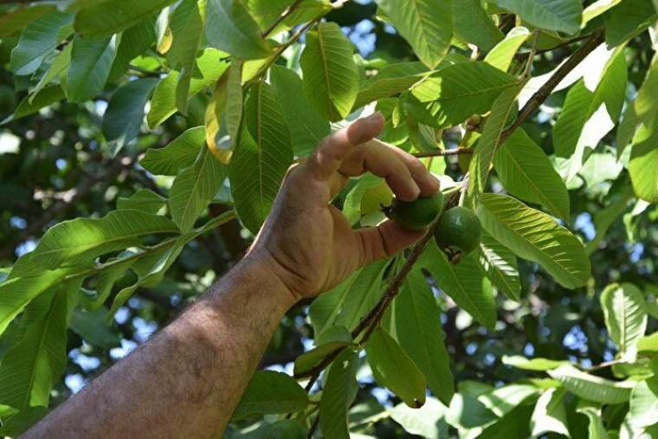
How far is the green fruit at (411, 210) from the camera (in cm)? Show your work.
Edge pixels: (385, 213), (444, 204)
Physical span ≈ 5.2 cm
Span in pixels = √((444 − 385)² + (213 − 204)²) = 60 px
Focal length ≈ 1700 px
Distance = focal length × physical span ÷ span in pixels = 1700 × 5.2 ÷ 60 = 147.3 cm
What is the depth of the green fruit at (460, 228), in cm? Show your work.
Edge pixels: (454, 206), (454, 256)
Physical span ≈ 4.3 cm
Span in pixels = 256 − 206 = 50 px
Distance = focal length × physical span ÷ span in pixels = 1700 × 4.3 ÷ 50 = 146.2 cm
